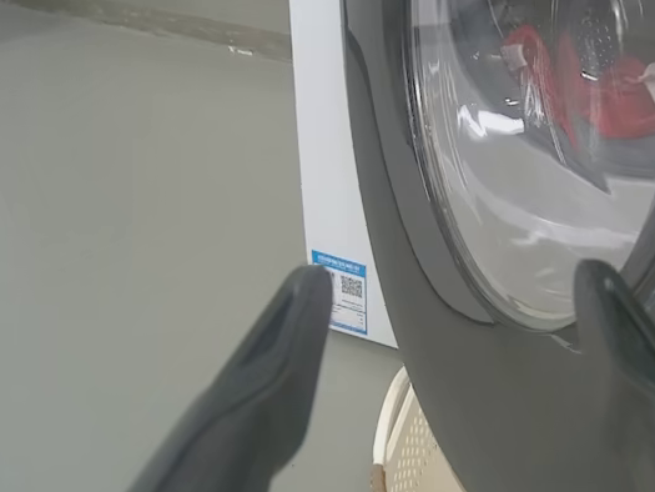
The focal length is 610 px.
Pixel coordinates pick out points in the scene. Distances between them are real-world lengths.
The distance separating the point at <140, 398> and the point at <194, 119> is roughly 69 centimetres.
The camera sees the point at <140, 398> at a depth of 72 centimetres.
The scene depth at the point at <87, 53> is 156 centimetres.
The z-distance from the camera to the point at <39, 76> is 146 centimetres.
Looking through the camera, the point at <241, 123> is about 126 centimetres away.
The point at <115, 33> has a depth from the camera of 166 centimetres.
